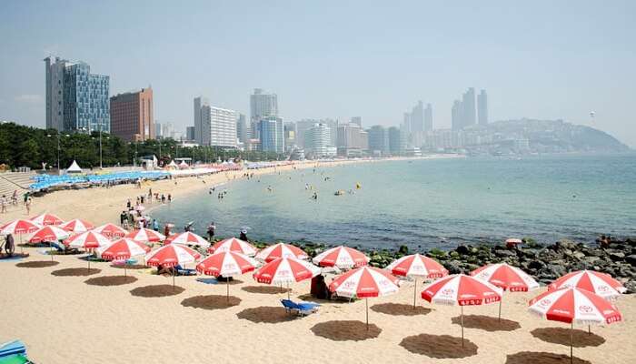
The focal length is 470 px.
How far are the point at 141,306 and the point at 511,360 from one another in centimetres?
1023

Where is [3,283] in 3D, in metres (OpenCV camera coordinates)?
(-10.89, 3.51, 16.14)

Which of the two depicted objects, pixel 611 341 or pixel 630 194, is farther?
pixel 630 194

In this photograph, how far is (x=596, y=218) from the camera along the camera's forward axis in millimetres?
41969

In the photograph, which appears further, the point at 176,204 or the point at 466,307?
the point at 176,204

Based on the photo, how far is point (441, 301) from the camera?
33.4ft

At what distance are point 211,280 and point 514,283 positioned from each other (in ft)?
35.1

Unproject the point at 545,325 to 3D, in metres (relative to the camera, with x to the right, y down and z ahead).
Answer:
(6.28, 3.95, 12.88)

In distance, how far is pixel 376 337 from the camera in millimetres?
11711

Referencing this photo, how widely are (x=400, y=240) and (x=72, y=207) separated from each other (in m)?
31.0

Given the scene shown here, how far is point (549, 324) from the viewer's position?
13.0 m

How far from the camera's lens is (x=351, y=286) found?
11297 mm

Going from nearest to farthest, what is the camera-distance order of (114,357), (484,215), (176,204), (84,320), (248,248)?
(114,357)
(84,320)
(248,248)
(484,215)
(176,204)

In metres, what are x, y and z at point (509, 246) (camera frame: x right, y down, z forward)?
(11.36, 3.80, 27.70)

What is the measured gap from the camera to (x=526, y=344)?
11.3 meters

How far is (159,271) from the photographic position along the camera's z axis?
18.4 meters

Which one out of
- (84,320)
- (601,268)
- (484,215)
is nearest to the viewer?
(84,320)

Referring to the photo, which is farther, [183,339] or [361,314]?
[361,314]

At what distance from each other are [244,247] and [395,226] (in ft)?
76.0

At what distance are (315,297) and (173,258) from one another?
186 inches

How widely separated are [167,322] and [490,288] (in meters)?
8.29

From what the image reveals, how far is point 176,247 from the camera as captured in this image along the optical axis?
14867 mm

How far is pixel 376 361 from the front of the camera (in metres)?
10.1
